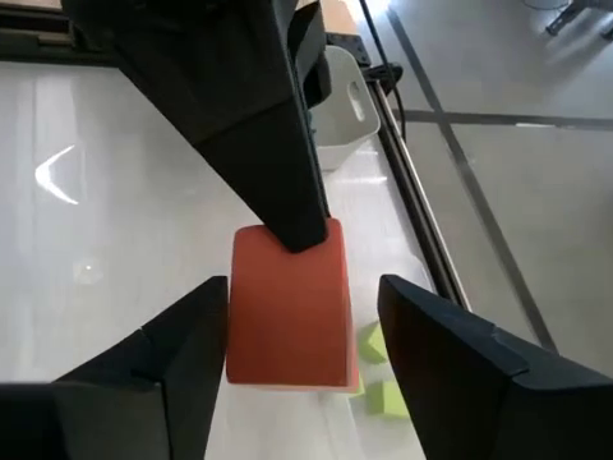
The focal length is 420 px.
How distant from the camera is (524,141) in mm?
2205

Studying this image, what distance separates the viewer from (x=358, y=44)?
0.63m

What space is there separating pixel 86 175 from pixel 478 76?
2.35m

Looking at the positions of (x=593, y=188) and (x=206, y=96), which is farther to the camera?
(x=593, y=188)

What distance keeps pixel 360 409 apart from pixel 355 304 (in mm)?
106

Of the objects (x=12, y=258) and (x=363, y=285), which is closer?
(x=12, y=258)

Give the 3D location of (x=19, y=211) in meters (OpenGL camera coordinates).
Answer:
(-0.275, 0.018, -0.376)

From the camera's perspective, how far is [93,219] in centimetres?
39.9

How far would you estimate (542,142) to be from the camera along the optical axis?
7.395ft

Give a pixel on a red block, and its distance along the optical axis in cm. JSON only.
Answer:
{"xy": [290, 307], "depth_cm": 10.0}

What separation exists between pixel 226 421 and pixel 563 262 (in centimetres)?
194.6

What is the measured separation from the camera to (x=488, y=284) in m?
1.69

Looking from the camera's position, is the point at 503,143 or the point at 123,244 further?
the point at 503,143

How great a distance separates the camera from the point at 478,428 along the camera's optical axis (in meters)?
0.07

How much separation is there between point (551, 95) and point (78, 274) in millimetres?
2783

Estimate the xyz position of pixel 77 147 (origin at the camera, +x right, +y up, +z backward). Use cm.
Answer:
(-24.5, 8.8, -42.5)

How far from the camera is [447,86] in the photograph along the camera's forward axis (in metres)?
2.18

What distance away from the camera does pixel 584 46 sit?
9.521ft
